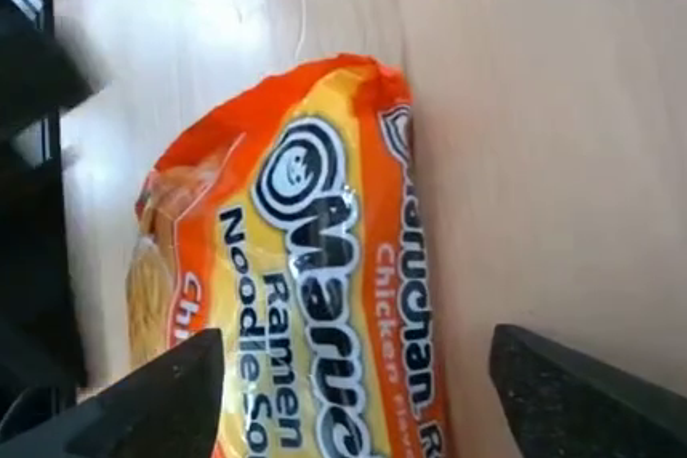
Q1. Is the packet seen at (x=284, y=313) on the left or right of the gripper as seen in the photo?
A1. left

